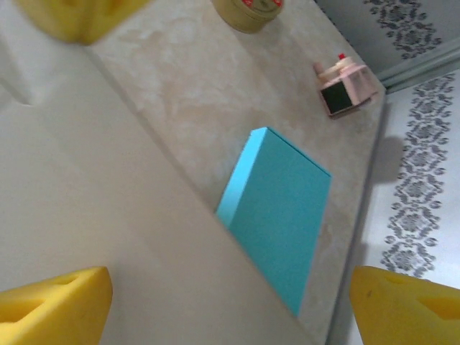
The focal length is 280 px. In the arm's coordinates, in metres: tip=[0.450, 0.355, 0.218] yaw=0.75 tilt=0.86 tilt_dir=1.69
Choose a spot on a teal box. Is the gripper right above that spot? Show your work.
Teal box: pixel (284, 208)
Going straight down, the gripper lands at: (193, 273)
Offset right in the image ≈ 0.191 m
Offset up in the image ≈ 0.048 m
Image right, in the arm's axes = (cos(yaw), sin(yaw)) = (cos(0.75), sin(0.75)) = (0.732, 0.682)
Image up, in the arm's axes = (-sin(yaw), cos(yaw)) = (-0.682, 0.732)
Move = offset right × image right + offset up × image up = 0.191 × (0.732, 0.682) + 0.048 × (-0.682, 0.732) = (0.107, 0.165) m
New position = tip + move = (0.450, 0.355) + (0.107, 0.165) = (0.557, 0.520) m
Length of the move = √(0.107² + 0.165²) = 0.197 m
Lined up (within 0.02 m)? 0.197 ≥ 0.02, so no
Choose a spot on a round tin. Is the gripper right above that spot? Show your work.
Round tin: pixel (248, 11)
Going straight down, the gripper lands at: (193, 273)
Offset right in the image ≈ 0.135 m
Offset up in the image ≈ 0.293 m
Image right, in the arm's axes = (cos(yaw), sin(yaw)) = (cos(0.75), sin(0.75)) = (0.732, 0.682)
Image up, in the arm's axes = (-sin(yaw), cos(yaw)) = (-0.682, 0.732)
Move = offset right × image right + offset up × image up = 0.135 × (0.732, 0.682) + 0.293 × (-0.682, 0.732) = (-0.101, 0.307) m
New position = tip + move = (0.450, 0.355) + (-0.101, 0.307) = (0.349, 0.662) m
Length of the move = √((-0.101)² + 0.307²) = 0.323 m
Lined up (within 0.02 m)? 0.323 ≥ 0.02, so no
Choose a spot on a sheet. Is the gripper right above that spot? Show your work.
Sheet: pixel (108, 216)
Going straight down, the gripper lands at: (193, 273)
Offset right in the image ≈ -0.034 m
Offset up in the image ≈ 0.022 m
Image right, in the arm's axes = (cos(yaw), sin(yaw)) = (cos(0.75), sin(0.75)) = (0.732, 0.682)
Image up, in the arm's axes = (-sin(yaw), cos(yaw)) = (-0.682, 0.732)
Move = offset right × image right + offset up × image up = -0.034 × (0.732, 0.682) + 0.022 × (-0.682, 0.732) = (-0.040, -0.007) m
New position = tip + move = (0.450, 0.355) + (-0.040, -0.007) = (0.410, 0.348) m
Length of the move = √((-0.040)² + (-0.007)²) = 0.041 m
Lined up (within 0.02 m)? 0.041 ≥ 0.02, so no
